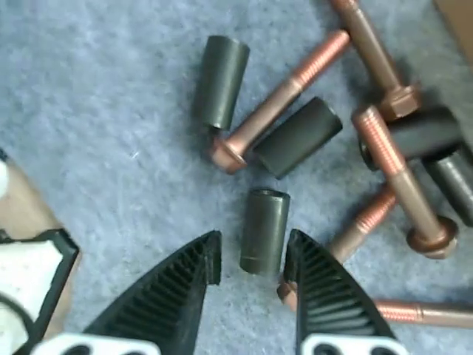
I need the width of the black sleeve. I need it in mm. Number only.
18
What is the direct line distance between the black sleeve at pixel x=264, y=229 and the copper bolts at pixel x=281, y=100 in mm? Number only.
53
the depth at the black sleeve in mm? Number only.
138
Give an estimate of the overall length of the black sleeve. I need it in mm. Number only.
36
